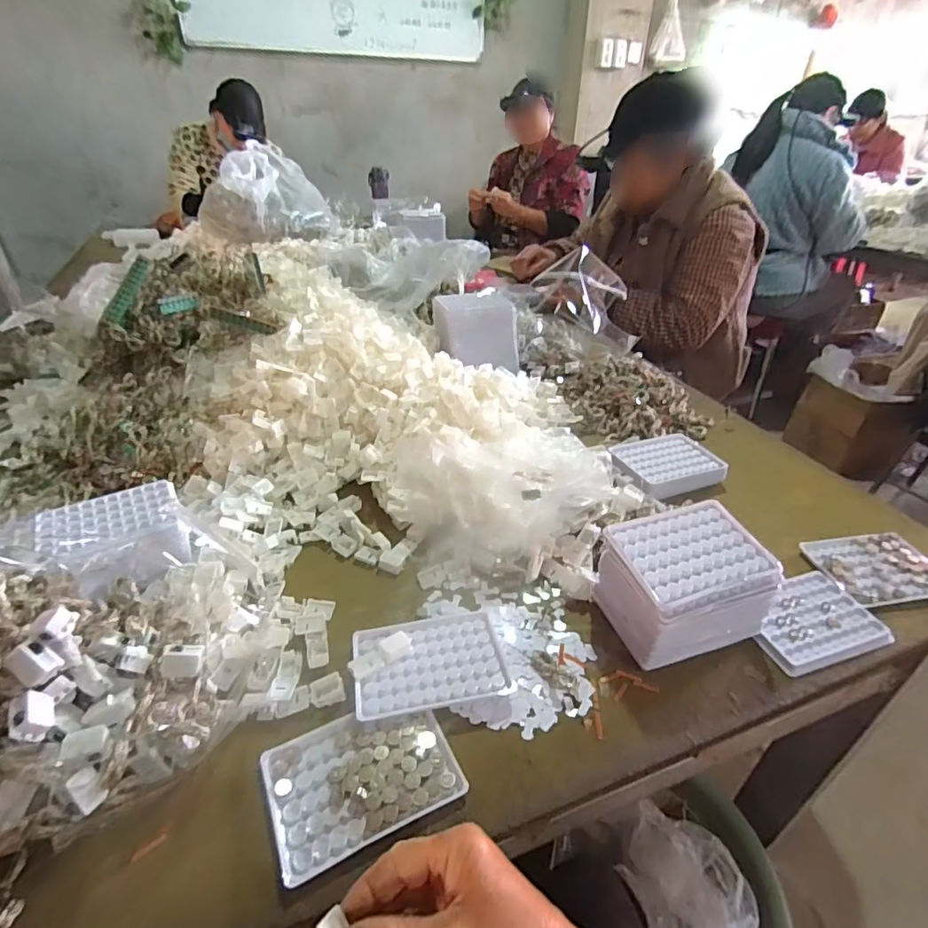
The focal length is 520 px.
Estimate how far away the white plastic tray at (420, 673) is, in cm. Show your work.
Opposite edges: (354, 679), (502, 651)
Physical size ≈ 13.1 cm
Size in the image = √((502 − 354)² + (679 − 651)²) = 151 px
Depth = focal length × physical size ÷ size in the image = 520 × 13.1 ÷ 151 = 45.1 cm
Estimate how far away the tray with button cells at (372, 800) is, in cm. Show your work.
Opposite edges: (271, 827), (447, 740)
Physical size ≈ 14.5 cm
Size in the image = √((447 − 271)² + (827 − 740)²) = 196 px
Depth = focal length × physical size ÷ size in the image = 520 × 14.5 ÷ 196 = 38.5 cm
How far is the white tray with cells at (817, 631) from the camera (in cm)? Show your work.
Opposite edges: (784, 580), (869, 652)
Physical size ≈ 10.8 cm
Size in the image = √((869 − 784)² + (652 − 580)²) = 111 px
Depth = focal length × physical size ÷ size in the image = 520 × 10.8 ÷ 111 = 50.6 cm
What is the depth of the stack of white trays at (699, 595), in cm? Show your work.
Opposite edges: (600, 609), (771, 553)
Physical size ≈ 16.9 cm
Size in the image = √((771 − 600)² + (609 − 553)²) = 180 px
Depth = focal length × physical size ÷ size in the image = 520 × 16.9 ÷ 180 = 48.8 cm
